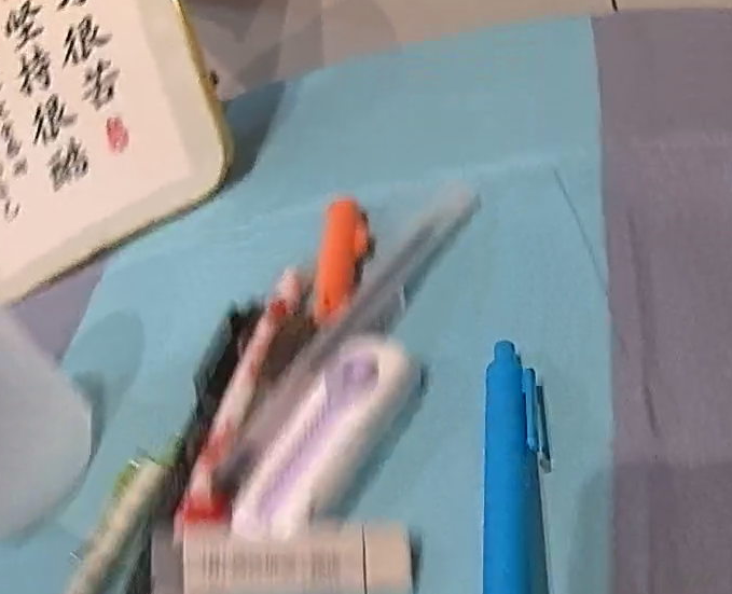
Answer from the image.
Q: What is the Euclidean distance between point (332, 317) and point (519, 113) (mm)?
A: 143 mm.
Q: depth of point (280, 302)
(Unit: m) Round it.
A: 0.24 m.
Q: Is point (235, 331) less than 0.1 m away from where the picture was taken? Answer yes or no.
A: No.
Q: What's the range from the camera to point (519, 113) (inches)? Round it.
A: 12 in.
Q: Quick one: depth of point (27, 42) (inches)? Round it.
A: 13 in.
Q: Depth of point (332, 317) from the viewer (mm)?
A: 226 mm.
